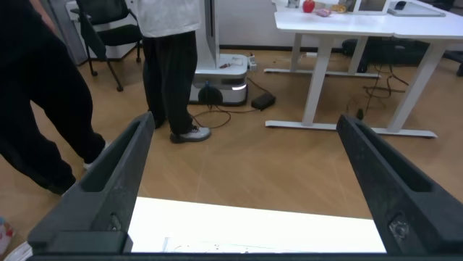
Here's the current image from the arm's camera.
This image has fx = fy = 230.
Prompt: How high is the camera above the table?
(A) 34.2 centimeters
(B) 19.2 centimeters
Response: A

